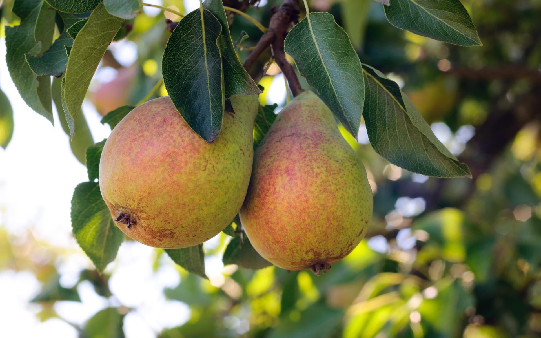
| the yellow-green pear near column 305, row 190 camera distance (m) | 0.352 |
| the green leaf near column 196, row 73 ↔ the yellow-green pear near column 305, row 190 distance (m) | 0.080 |
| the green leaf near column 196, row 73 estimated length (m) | 0.063 |
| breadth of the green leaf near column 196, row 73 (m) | 0.028 |
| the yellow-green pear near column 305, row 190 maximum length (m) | 0.091 |
